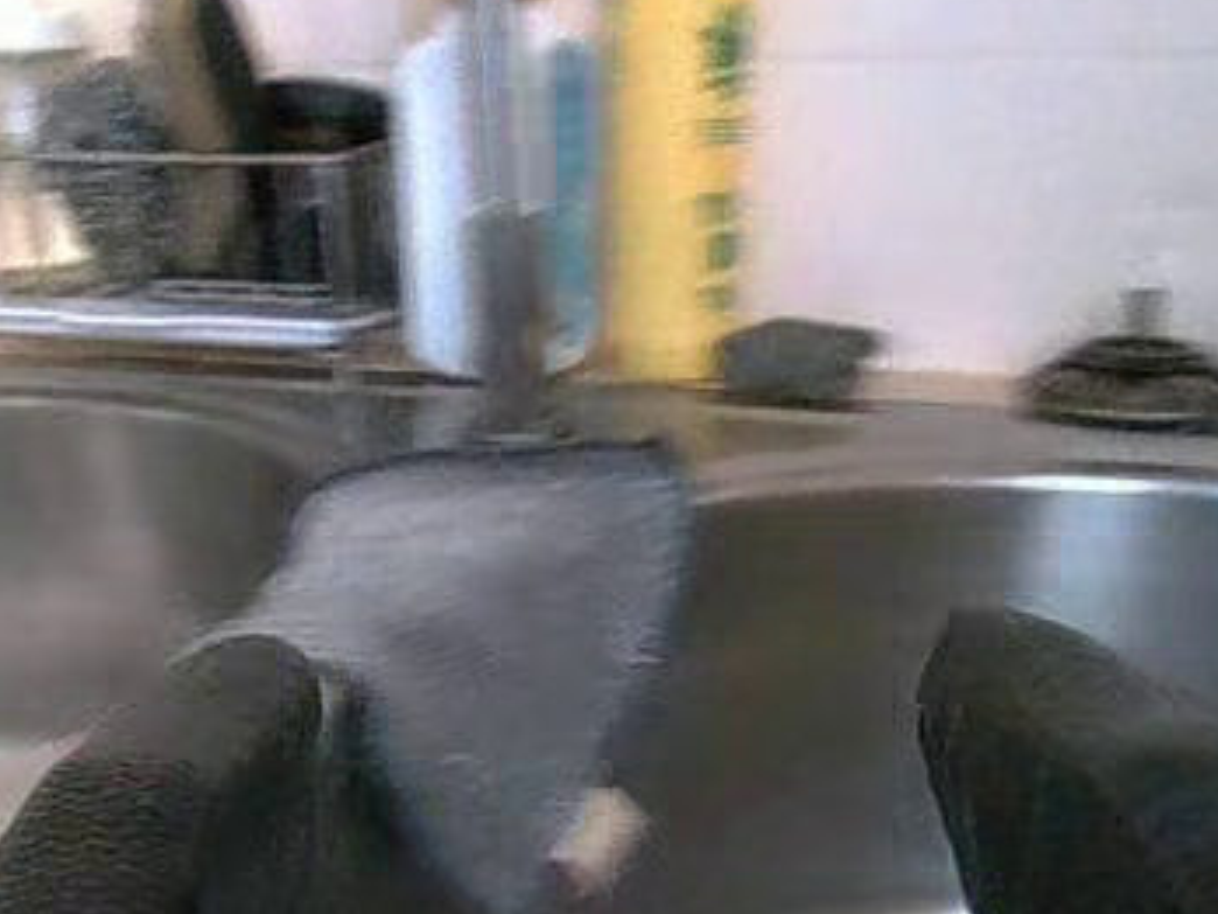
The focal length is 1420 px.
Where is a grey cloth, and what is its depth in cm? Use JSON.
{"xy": [481, 611], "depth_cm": 36.6}
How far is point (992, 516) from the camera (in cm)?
43.4
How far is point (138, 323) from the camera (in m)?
0.552
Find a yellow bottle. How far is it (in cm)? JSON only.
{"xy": [680, 85], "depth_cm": 48.4}
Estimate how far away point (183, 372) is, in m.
0.555
